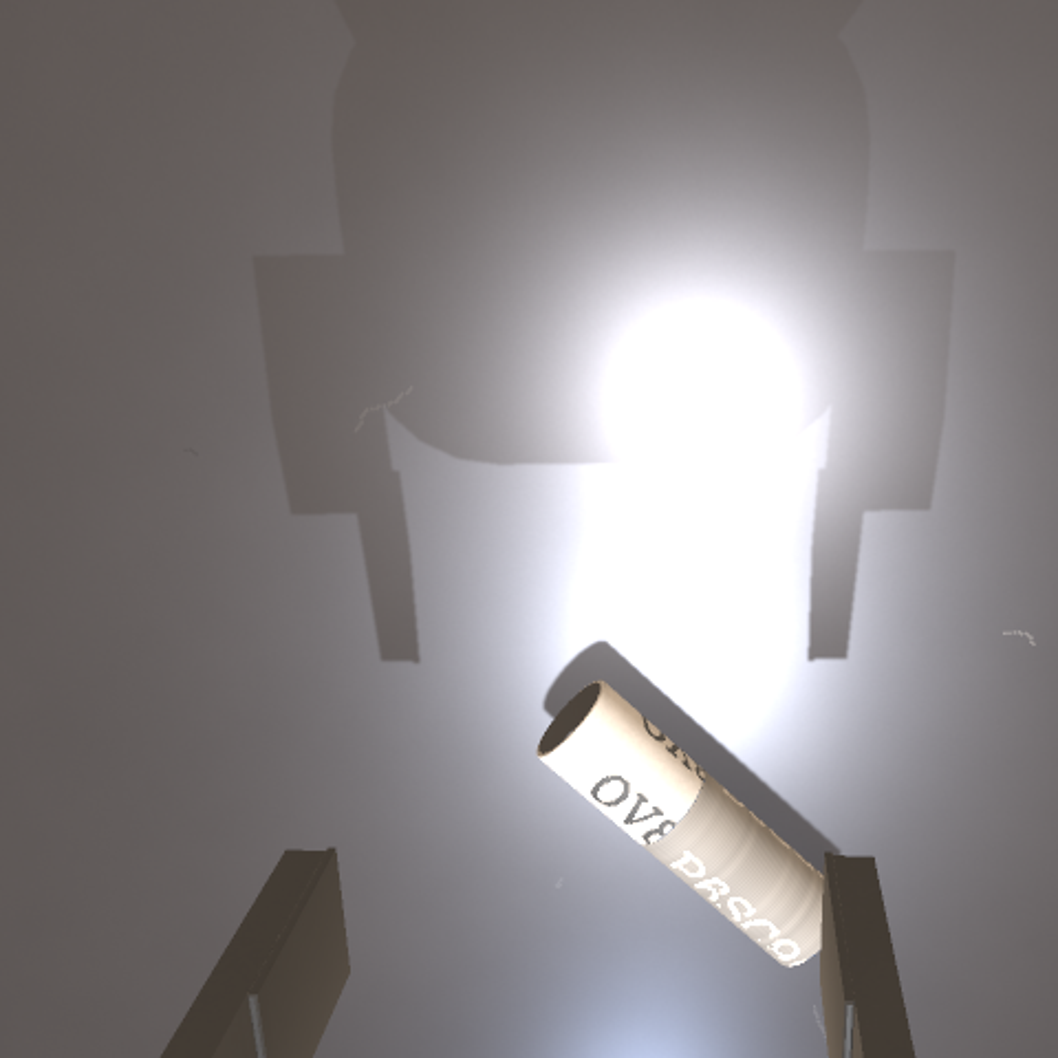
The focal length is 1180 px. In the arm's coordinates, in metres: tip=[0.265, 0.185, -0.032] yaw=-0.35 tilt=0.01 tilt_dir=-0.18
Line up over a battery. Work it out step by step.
Battery: at (686, 821)
Where the gripper would land: (603, 778)
Error right in the image: about 0.015 m
Error up in the image: about -0.009 m
Image right, in the arm's axes = (cos(yaw), sin(yaw)) = (cos(-0.35), sin(-0.35)) = (0.939, -0.343)
Image up, in the arm's axes = (-sin(yaw), cos(yaw)) = (0.343, 0.939)
Move = error right * image right + error up * image up = 0.015 * (0.939, -0.343) + (-0.009) * (0.343, 0.939) = (0.011, -0.014) m
New position = tip + move = (0.265, 0.185) + (0.011, -0.014) = (0.276, 0.171) m
Distance to move = sqrt(0.011^2 + (-0.014)^2) = 0.018 m
Lined up already (within 0.02 m)? 0.018 < 0.02, so yes
